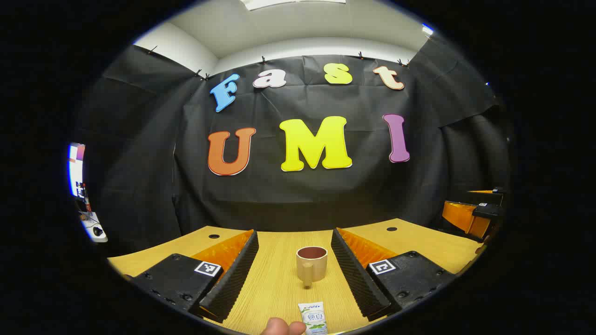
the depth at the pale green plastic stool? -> I can't see the pale green plastic stool here.
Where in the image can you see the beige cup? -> (312, 264)
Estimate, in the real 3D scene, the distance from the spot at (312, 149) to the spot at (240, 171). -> Somewhere around 36.8 centimetres.
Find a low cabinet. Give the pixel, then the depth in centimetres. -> I don't see any low cabinet in this image.
